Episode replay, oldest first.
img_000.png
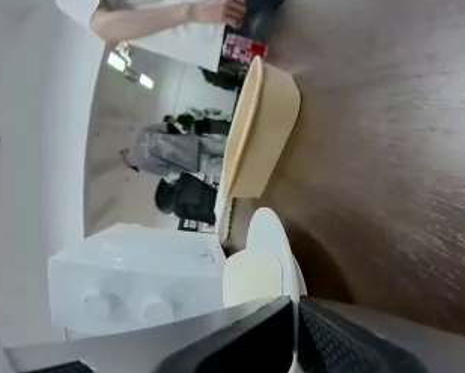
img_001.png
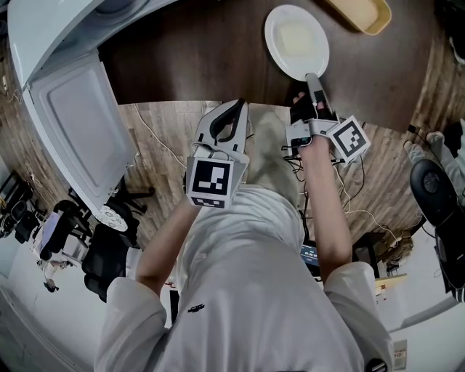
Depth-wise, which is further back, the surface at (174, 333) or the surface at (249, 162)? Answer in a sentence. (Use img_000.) Measured from the camera, the farther of the surface at (174, 333) and the surface at (249, 162) is the surface at (249, 162).
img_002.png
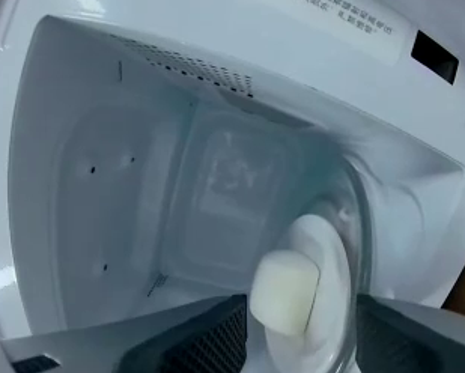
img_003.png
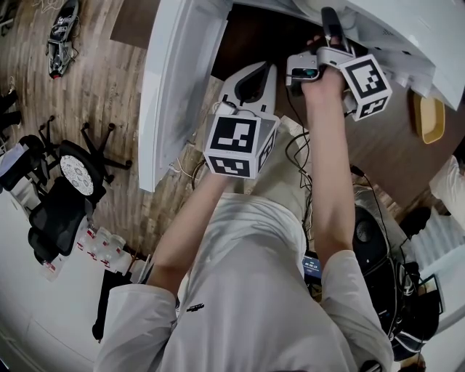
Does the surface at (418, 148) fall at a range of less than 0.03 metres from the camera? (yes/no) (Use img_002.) No.
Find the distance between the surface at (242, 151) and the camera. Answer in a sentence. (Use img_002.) By my estimate, the surface at (242, 151) is 0.313 metres from the camera.
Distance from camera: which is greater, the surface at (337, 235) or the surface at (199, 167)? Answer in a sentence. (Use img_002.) Of the surface at (337, 235) and the surface at (199, 167), the more distant from the viewpoint is the surface at (199, 167).
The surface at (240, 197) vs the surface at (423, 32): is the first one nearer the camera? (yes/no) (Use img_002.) No.
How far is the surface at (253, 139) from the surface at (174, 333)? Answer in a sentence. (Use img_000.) distance from the surface at (253, 139) to the surface at (174, 333) is roughly 0.175 metres
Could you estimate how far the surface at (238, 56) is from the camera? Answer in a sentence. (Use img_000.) By my estimate, the surface at (238, 56) is 0.426 metres from the camera.
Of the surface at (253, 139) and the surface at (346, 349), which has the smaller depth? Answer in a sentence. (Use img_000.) Out of the surface at (253, 139) and the surface at (346, 349), closest to the camera is the surface at (346, 349).
